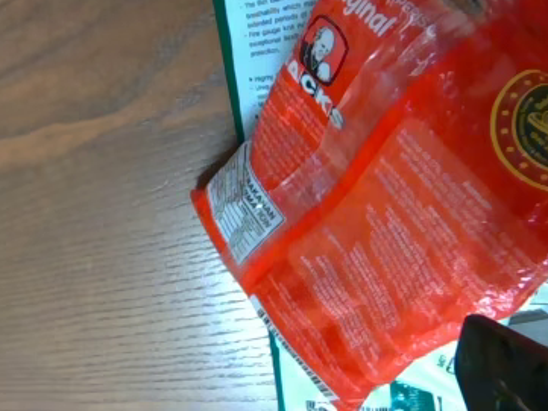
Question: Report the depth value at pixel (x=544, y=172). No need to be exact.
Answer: About 5 inches

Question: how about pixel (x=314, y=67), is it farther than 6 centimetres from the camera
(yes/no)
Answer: Yes

